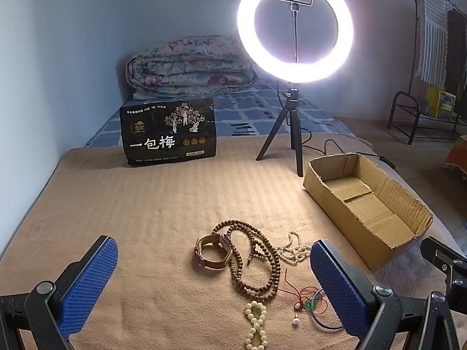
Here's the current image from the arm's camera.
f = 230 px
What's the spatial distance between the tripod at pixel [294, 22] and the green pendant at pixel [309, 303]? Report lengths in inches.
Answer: approx 20.1 inches
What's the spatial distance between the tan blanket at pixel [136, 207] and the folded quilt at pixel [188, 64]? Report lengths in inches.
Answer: approx 36.8 inches
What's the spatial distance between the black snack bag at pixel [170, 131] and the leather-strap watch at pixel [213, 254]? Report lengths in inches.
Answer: approx 13.0 inches
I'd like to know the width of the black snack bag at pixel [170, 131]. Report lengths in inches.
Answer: Approximately 6.1 inches.
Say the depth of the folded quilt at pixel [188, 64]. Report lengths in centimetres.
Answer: 112.5 centimetres from the camera.
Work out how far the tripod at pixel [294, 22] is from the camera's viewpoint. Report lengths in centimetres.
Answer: 38.7 centimetres or so.
